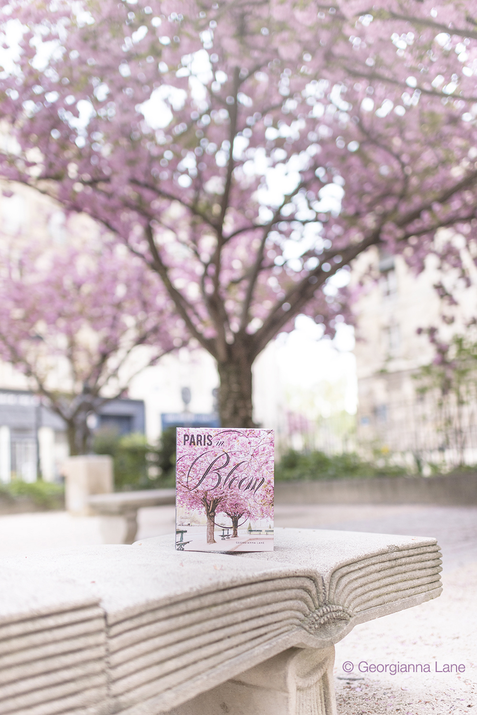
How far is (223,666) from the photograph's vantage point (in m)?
1.28

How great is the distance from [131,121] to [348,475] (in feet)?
25.2

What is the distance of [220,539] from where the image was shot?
72.0 inches

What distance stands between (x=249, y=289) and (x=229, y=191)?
1.43 meters

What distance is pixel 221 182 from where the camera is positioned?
8.52 metres

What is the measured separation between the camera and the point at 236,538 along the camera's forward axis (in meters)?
1.84

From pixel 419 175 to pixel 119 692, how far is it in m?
7.29

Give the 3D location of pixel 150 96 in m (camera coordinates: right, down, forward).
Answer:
(-0.93, -2.77, 6.51)

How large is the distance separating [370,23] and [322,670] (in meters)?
4.46

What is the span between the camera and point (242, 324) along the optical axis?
25.9 ft

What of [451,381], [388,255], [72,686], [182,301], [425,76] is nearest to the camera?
[72,686]

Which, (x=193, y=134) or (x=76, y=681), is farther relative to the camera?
(x=193, y=134)

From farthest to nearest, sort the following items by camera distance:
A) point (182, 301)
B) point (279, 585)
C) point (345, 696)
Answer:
point (182, 301) → point (345, 696) → point (279, 585)

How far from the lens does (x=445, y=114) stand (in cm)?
653

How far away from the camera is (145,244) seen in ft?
33.3

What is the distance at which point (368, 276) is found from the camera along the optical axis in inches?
361

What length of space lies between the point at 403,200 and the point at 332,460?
629 centimetres

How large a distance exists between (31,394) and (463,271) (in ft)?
62.2

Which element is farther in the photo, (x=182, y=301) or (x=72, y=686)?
(x=182, y=301)

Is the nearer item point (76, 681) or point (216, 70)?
point (76, 681)

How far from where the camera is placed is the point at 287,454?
43.0 ft

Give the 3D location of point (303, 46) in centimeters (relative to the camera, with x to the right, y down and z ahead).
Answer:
(57, -274, 540)

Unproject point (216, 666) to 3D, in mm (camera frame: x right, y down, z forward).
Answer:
(-46, 640, 1274)
